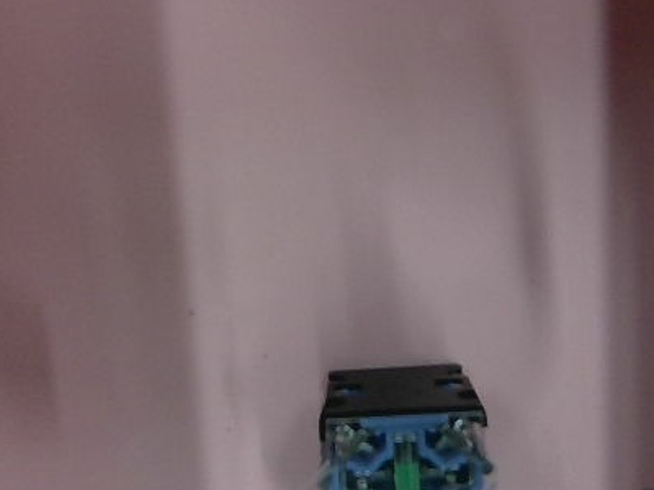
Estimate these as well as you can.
<question>So how far away from us is the button at (407, 472) in this picture?</question>
<answer>It's 15.5 cm away.</answer>
<question>Please report the distance between the lens and point (58, 69).</question>
<answer>Somewhere near 16.9 cm.</answer>
<question>Determine the distance from point (349, 467) to the button at (407, 472).</question>
<answer>Roughly 1.2 cm in a straight line.</answer>
<question>Can you tell how far point (335, 0) is from the camera?</question>
<answer>Point (335, 0) sits about 16.6 cm away.</answer>
<question>Let me know the depth of point (430, 291).</question>
<answer>Its depth is about 17.8 cm.</answer>
<question>Tell me how far into the scene point (504, 232) sits, measured from the camera.</question>
<answer>I'd say 17.5 cm.</answer>
